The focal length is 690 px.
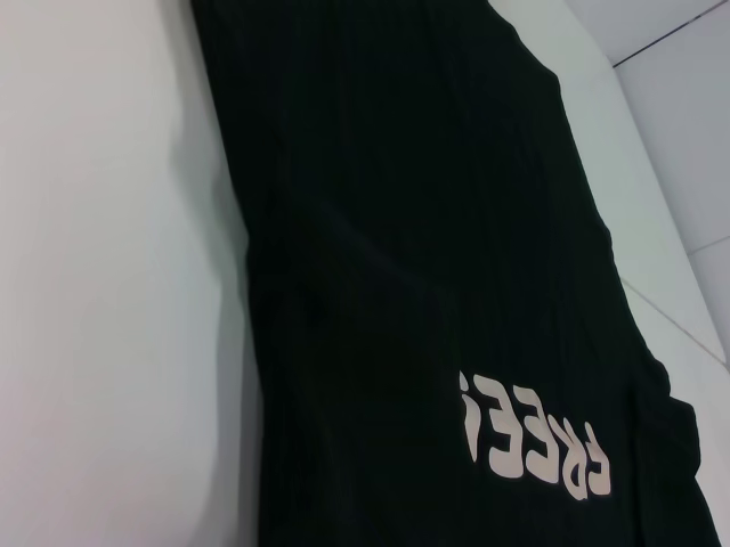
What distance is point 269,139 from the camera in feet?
0.94

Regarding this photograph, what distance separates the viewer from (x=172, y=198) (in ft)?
0.81

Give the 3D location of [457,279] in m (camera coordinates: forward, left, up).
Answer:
(0.398, -0.058, -0.001)

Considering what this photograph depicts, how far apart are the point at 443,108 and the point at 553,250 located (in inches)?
5.97

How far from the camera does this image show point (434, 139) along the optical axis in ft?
1.48

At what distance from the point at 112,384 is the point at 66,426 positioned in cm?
1.9

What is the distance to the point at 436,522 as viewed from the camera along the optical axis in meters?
0.28

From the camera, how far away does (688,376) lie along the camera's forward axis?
0.74 meters

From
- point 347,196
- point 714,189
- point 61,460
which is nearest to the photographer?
point 61,460

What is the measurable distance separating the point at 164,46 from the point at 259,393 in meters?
0.14

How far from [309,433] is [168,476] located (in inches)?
1.90

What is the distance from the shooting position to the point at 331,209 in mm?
272

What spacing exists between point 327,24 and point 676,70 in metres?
0.94

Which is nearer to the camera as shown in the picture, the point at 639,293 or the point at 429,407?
the point at 429,407

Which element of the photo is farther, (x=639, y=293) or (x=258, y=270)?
(x=639, y=293)

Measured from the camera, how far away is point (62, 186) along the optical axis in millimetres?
213

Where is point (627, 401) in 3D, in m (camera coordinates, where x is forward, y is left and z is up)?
(0.544, -0.210, -0.096)

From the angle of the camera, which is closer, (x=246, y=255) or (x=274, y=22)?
(x=246, y=255)

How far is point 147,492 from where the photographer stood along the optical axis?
0.19 metres

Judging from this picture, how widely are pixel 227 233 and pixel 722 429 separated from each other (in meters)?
0.70

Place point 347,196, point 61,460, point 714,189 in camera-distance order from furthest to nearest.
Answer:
point 714,189, point 347,196, point 61,460

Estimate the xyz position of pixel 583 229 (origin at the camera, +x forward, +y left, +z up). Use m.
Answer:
(0.637, -0.206, 0.044)

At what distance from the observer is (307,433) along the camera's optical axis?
229mm
